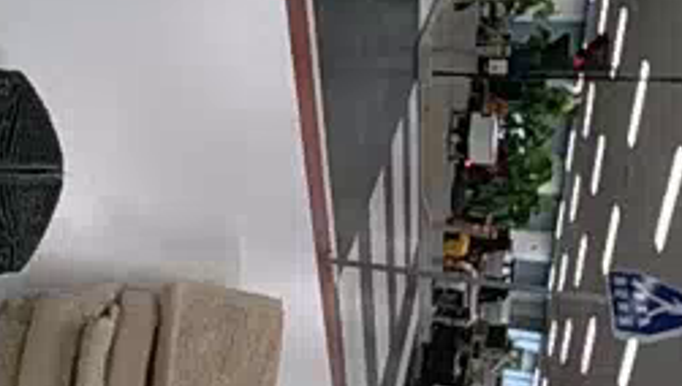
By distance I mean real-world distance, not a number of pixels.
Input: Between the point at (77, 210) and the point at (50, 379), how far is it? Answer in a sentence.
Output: The distance from the point at (50, 379) to the point at (77, 210) is 7.1 centimetres.
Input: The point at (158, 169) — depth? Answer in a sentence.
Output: From the viewpoint of this photo, the point at (158, 169) is 29.7 centimetres away.
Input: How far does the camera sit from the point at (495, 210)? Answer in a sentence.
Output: Looking through the camera, the point at (495, 210) is about 828.1 centimetres away.
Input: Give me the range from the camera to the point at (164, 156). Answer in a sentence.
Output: Looking through the camera, the point at (164, 156) is about 29.9 centimetres away.
